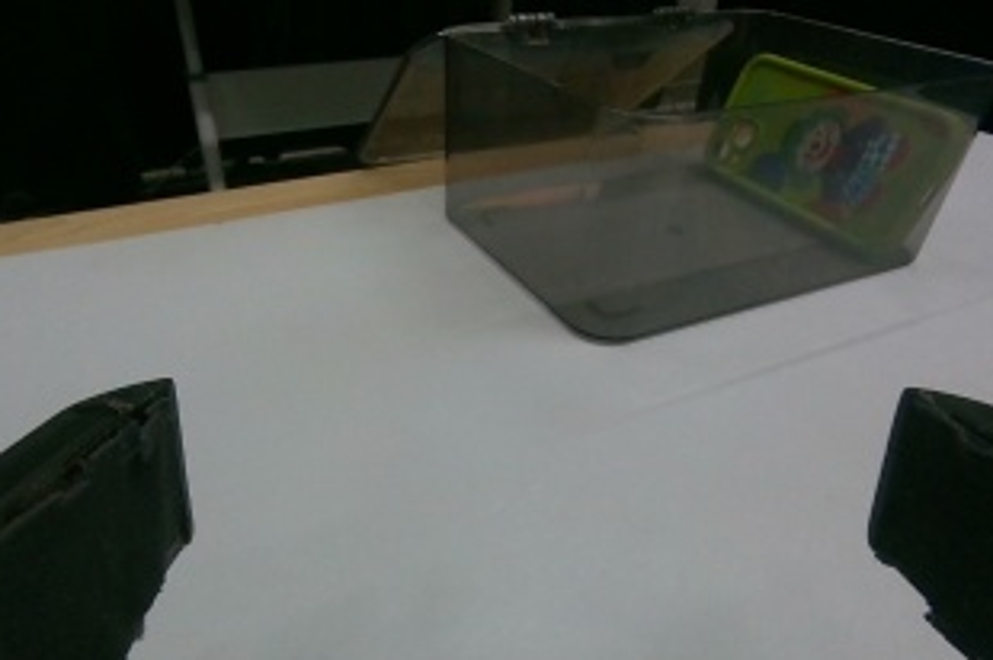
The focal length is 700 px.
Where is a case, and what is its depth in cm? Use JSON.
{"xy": [703, 158], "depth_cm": 26.6}
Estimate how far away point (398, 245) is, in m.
0.378
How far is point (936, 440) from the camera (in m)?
0.078
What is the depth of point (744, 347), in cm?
30.8
